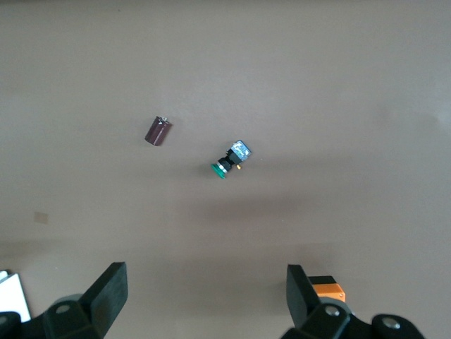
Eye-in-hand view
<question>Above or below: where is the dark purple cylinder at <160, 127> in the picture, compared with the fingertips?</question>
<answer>Above.</answer>
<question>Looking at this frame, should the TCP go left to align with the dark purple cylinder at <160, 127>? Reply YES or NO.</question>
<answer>YES.</answer>
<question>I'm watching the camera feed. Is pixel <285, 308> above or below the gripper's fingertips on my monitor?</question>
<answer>Below.</answer>
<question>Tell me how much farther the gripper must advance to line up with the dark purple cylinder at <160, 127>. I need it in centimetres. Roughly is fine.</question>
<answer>37 cm.</answer>
